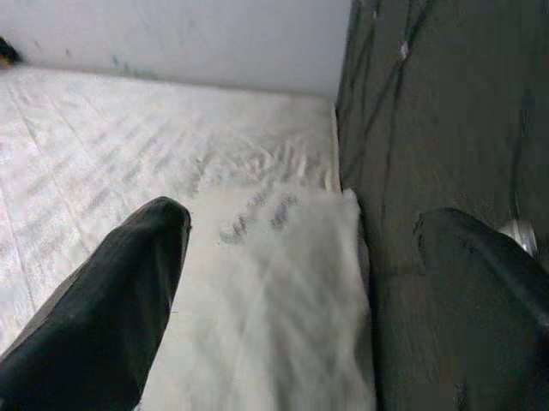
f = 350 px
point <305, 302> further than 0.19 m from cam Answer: yes
